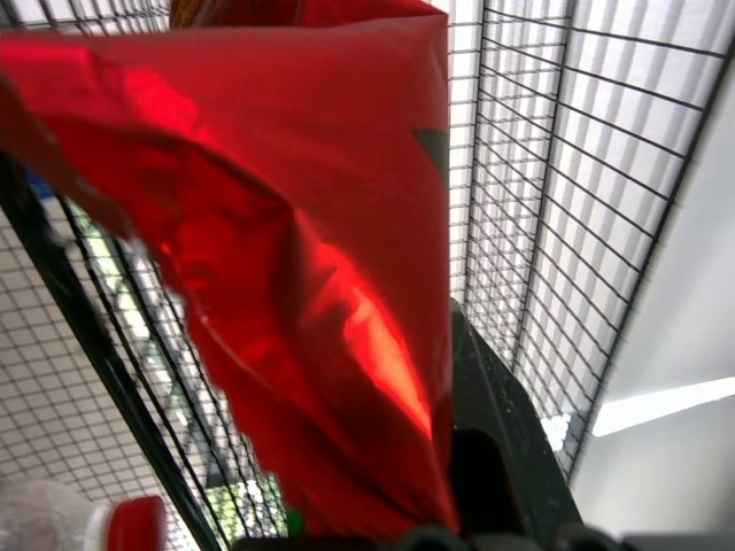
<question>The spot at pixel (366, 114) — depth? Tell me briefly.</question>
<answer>About 2.5 inches.</answer>
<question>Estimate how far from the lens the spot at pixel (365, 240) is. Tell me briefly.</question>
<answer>Close to 2.5 inches.</answer>
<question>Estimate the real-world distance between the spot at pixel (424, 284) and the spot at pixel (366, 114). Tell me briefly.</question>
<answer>Looks like 1.0 inches.</answer>
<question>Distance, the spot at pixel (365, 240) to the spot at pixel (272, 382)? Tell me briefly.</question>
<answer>Close to 1.0 inches.</answer>
